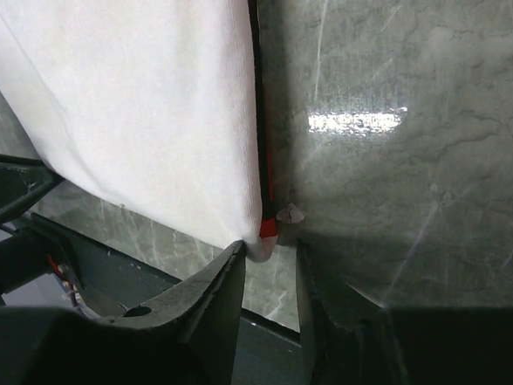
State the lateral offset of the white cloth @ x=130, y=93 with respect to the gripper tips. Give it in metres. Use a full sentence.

Measured sideways from the fingers, the position of the white cloth @ x=130, y=93 is 0.065 m to the left.

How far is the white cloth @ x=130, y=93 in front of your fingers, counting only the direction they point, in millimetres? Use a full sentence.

The axial distance from the jaws to the white cloth @ x=130, y=93 is 59 mm.

